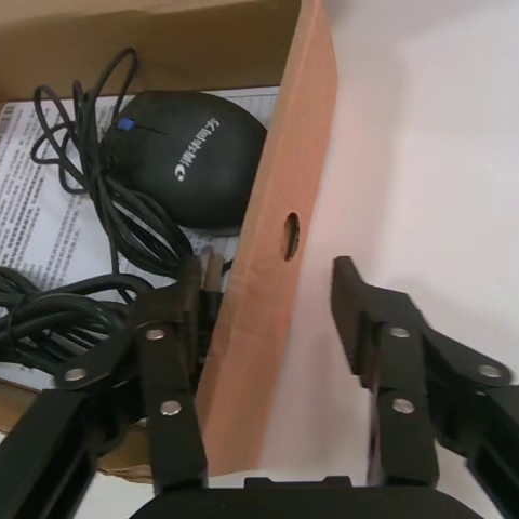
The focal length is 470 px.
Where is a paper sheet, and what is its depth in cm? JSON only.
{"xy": [29, 229], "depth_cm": 26.6}
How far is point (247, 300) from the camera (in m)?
0.150
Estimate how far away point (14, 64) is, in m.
0.273
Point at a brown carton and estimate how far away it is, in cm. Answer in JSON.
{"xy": [16, 43], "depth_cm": 25.5}
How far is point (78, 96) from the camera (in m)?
0.231
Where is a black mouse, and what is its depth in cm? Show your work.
Location: (185, 140)
Opposite edges: (165, 209), (196, 92)
Size in the image = √((196 − 165)² + (209 − 92)²) = 121 px
Physical size ≈ 5.5 cm
Distance = focal length × physical size ÷ size in the image = 470 × 5.5 ÷ 121 = 21.4 cm
